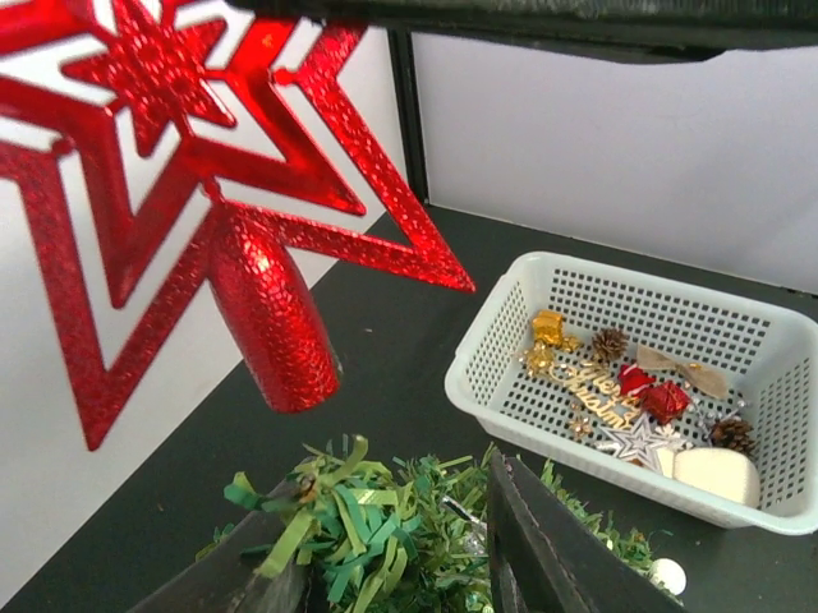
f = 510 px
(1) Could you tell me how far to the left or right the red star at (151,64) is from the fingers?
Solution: 0.029 metres to the left
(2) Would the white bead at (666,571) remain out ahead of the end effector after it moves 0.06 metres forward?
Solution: Yes
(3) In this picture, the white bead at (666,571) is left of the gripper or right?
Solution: Right
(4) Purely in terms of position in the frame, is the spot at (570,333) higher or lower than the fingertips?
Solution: Higher
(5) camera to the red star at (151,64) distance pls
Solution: Approximately 0.055 metres
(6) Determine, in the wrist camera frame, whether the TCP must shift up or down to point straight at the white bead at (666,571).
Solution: Down
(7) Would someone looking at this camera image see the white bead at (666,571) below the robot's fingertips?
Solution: Yes
